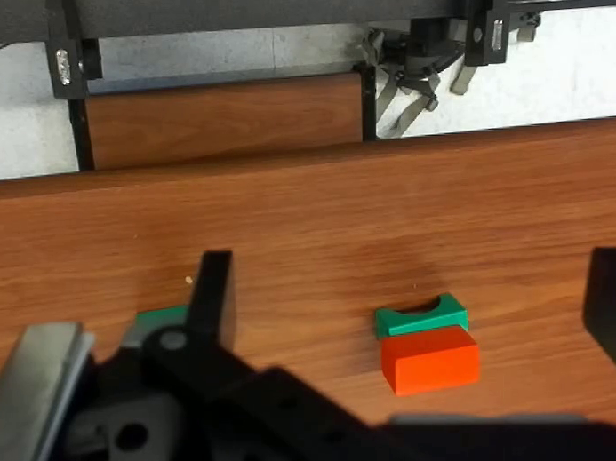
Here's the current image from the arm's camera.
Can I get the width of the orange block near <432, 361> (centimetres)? About 3.9 centimetres, judging by the image.
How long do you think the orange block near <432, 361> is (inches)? About 2.6 inches.
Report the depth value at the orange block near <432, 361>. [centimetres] About 44.5 centimetres from the camera.
